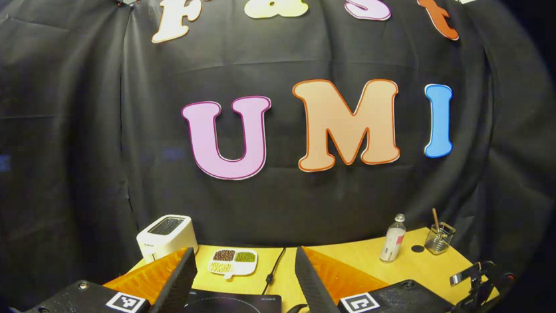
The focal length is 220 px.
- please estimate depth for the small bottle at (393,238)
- Approximately 20.3 inches.
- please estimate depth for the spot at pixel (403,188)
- Approximately 25.9 inches.
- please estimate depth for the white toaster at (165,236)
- Approximately 19.8 inches.
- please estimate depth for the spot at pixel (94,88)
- Approximately 20.8 inches.
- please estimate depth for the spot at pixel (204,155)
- Approximately 26.3 inches.
